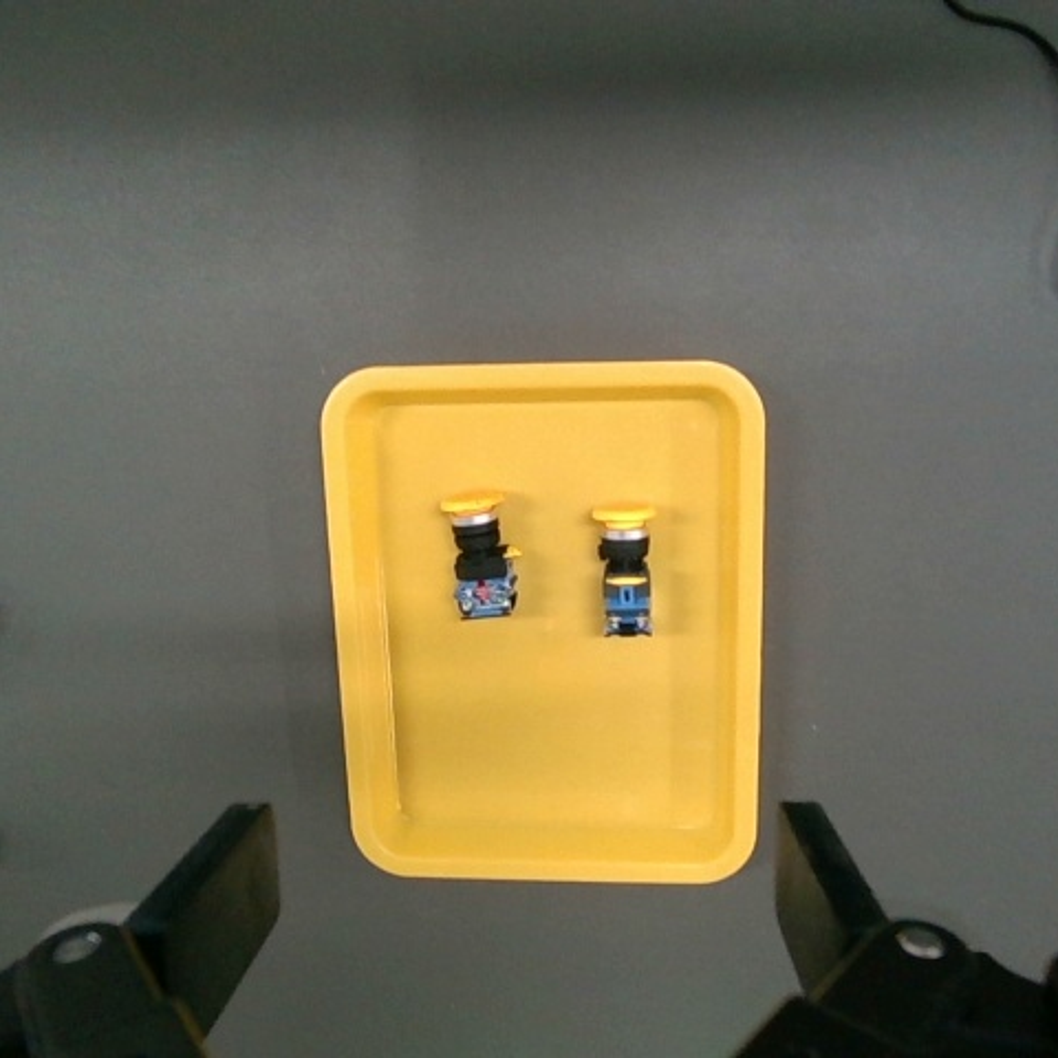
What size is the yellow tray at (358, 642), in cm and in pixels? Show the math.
True span ≈ 33.6 cm
Opposite edges: (543, 364), (543, 880)
Span in pixels = 880 - 364 = 516 px
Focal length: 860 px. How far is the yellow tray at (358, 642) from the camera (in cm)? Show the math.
Depth = focal length * true span / span in pixels = 860 * 33.6 / 516 = 56.0 cm
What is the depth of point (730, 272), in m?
0.509
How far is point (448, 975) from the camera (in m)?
0.617
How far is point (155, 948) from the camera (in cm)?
11.3
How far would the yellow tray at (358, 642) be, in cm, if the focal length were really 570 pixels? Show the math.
Depth = focal length * true span / span in pixels = 570 * 33.6 / 516 = 37.1 cm
